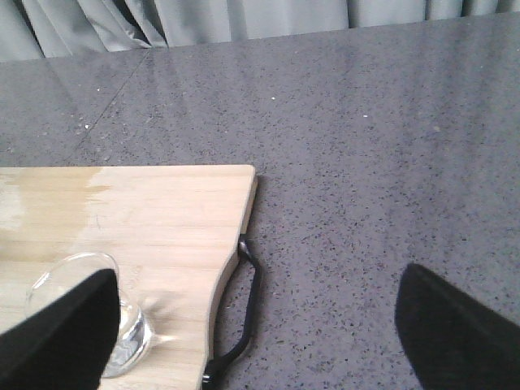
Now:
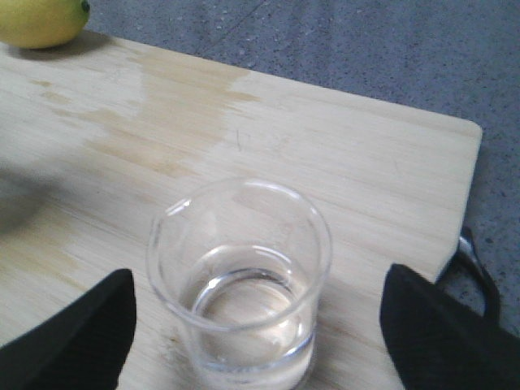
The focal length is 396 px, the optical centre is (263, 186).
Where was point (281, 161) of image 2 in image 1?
[129, 227]
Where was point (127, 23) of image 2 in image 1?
[0, 149]
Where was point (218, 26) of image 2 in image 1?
[78, 132]
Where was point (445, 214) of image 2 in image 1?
[229, 231]
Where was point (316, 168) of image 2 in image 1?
[152, 225]
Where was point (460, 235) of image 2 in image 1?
[238, 240]
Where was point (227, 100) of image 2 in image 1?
[87, 194]
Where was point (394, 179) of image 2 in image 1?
[201, 218]
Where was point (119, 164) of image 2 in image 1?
[14, 265]
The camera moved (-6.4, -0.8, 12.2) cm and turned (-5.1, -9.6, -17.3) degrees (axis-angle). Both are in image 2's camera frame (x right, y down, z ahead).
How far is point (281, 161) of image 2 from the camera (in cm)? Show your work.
Same point in image 1: (129, 227)
Lens distortion: small
With the camera's turn undone = (129, 227) rotated by (5.1, 9.6, 17.3) degrees = (198, 161)
Shift in x = 198 - 281 = -83 px
Pixels from centre = 198 - 263 = -65 px
Depth = (focal length × move right - pixels from centre × move ahead) / shift = (396 × (-6.4) - (-65) × 12.2) / (-83) = (-2534.4 - (-793)) / (-83) = -1741.4 / (-83) = 21.0 cm
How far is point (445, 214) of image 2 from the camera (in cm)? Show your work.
Same point in image 1: (229, 231)
Lens distortion: small
With the camera's turn undone = (229, 231) rotated by (5.1, 9.6, 17.3) degrees = (288, 194)
Shift in x = 288 - 445 = -157 px
Pixels from centre = 288 - 263 = 25 px
Depth = (focal length × move right - pixels from centre × move ahead) / shift = (396 × (-6.4) - 25 × 12.2) / (-157) = (-2534.4 - 305) / (-157) = -2839.4 / (-157) = 18.1 cm
